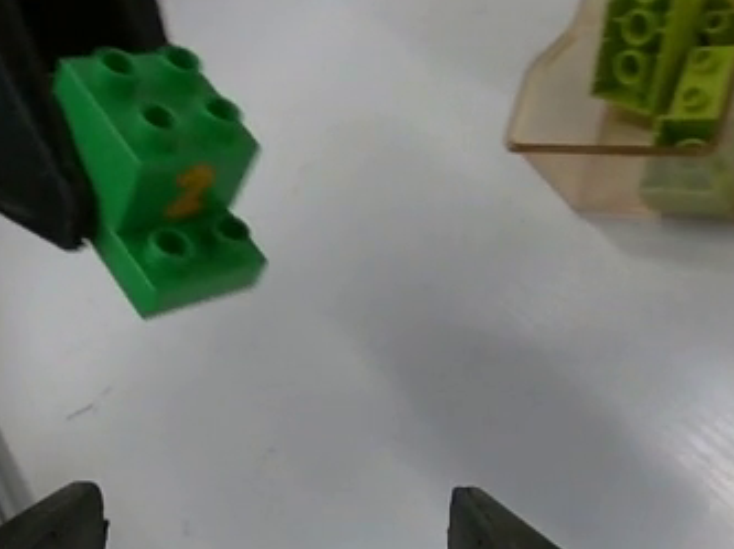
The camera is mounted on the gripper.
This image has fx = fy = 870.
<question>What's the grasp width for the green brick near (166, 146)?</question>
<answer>Around 3.4 cm</answer>
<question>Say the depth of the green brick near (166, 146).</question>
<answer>Around 17.1 cm</answer>
